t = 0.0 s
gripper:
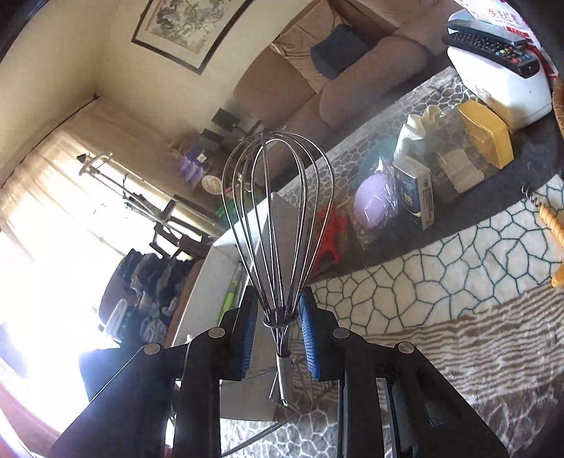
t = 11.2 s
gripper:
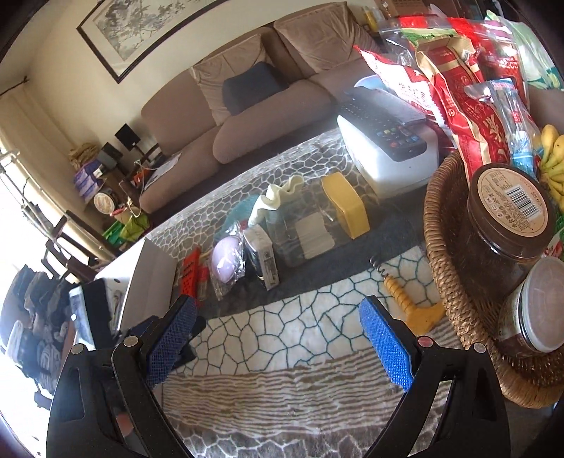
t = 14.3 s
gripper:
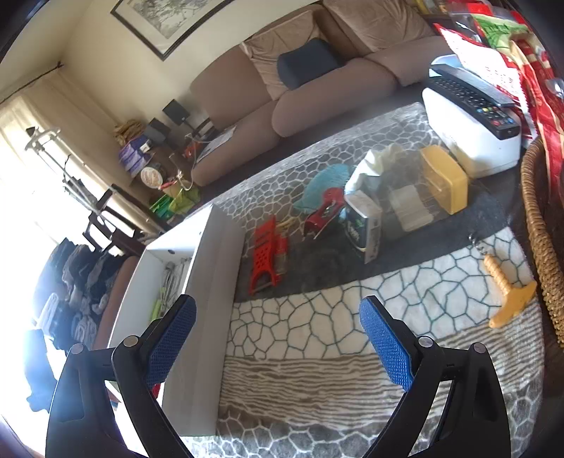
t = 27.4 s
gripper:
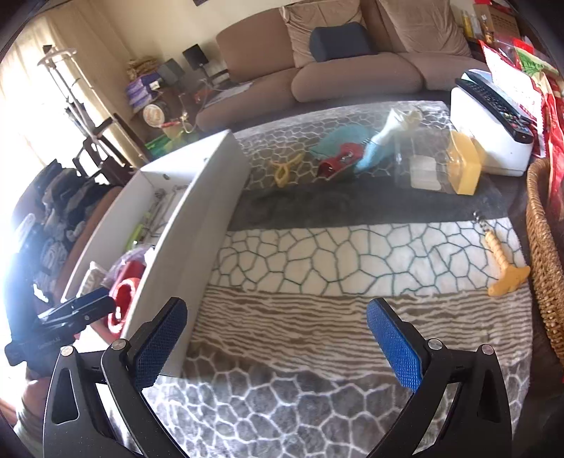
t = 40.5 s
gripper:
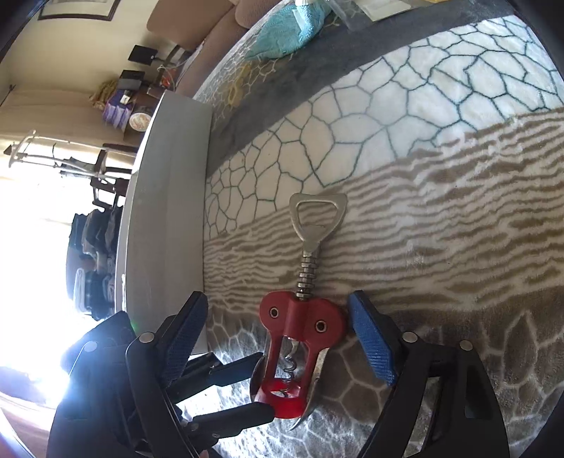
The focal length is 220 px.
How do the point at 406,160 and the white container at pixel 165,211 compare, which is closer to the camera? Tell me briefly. The point at 406,160 is nearer the lens.
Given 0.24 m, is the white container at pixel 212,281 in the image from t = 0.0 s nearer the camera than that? No
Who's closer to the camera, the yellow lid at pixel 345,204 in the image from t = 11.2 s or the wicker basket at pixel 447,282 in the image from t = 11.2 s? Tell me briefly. Going with the wicker basket.
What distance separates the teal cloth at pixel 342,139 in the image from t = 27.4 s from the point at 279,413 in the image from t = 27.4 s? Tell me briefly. Around 0.414 m.
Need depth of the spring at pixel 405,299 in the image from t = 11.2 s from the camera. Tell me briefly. Around 0.190 m.
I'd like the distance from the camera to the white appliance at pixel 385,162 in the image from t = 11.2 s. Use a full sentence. The white appliance at pixel 385,162 in the image from t = 11.2 s sits about 0.239 m away.
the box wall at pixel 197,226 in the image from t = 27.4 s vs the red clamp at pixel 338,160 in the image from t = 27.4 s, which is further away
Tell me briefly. I'd go with the red clamp.
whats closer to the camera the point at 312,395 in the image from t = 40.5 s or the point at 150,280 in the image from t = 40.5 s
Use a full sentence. The point at 312,395 in the image from t = 40.5 s is nearer the lens.
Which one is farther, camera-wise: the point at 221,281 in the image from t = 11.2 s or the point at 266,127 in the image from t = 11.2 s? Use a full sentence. My answer is the point at 266,127 in the image from t = 11.2 s.
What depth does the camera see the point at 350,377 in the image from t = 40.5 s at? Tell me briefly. Around 0.104 m.
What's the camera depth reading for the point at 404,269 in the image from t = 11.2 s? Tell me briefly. That's 0.220 m.
